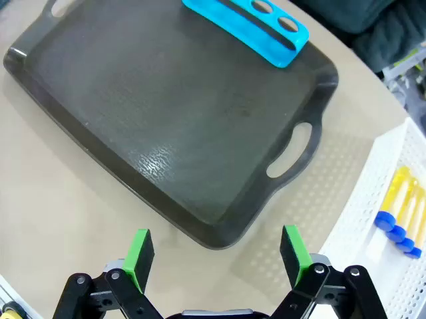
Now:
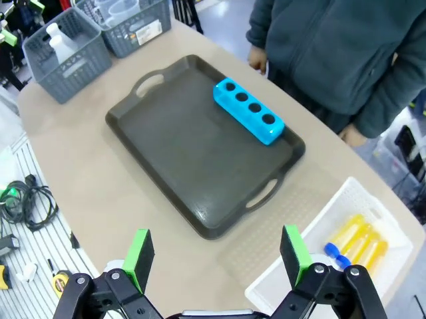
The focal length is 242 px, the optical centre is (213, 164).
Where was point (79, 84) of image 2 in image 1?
out of view
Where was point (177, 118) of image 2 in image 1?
[122, 37]
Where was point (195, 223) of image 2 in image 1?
[188, 224]
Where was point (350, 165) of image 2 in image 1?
[382, 99]
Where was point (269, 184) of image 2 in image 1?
[297, 132]
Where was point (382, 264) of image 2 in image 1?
out of view
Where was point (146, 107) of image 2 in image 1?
[69, 30]
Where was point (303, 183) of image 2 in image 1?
[337, 126]
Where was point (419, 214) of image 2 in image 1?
hidden
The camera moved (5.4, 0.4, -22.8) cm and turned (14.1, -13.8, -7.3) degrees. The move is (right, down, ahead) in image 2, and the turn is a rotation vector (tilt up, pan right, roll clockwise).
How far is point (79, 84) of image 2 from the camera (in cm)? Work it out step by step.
Match in image 1: out of view, so can't triangulate
Depth by eye ≈ 59.1 cm
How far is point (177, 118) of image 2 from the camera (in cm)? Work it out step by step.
Match in image 1: (122, 37)
Lens distortion: too large to triangulate
Depth by eye ≈ 54.8 cm
